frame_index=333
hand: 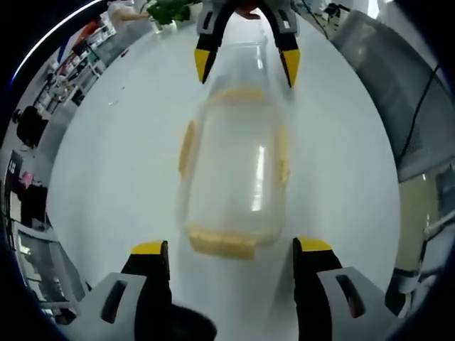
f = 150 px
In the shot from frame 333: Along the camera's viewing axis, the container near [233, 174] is 16.1 cm out.
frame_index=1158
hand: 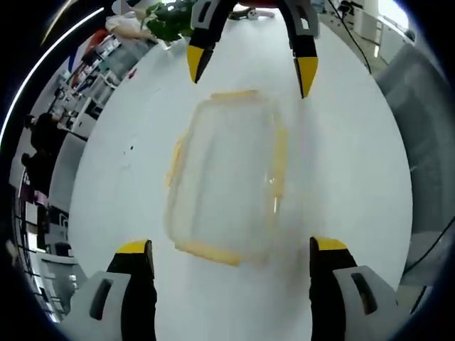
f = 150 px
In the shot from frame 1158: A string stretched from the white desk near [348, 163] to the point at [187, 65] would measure 50.3 cm.
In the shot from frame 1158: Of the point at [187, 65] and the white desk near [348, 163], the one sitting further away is the point at [187, 65].
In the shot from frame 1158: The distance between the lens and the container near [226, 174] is 21.4 cm.
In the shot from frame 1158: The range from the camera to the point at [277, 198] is 18.2 cm.
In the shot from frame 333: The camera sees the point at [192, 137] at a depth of 18.6 cm.
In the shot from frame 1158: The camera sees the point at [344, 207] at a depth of 15.0 cm.
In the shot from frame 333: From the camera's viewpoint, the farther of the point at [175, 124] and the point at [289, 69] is the point at [175, 124].
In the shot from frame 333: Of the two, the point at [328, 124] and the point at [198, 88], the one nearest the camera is the point at [328, 124].
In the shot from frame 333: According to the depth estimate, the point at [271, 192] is 14.7 cm from the camera.
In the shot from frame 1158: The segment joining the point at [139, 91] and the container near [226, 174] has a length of 50.7 cm.
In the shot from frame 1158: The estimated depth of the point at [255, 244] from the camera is 17.1 cm.
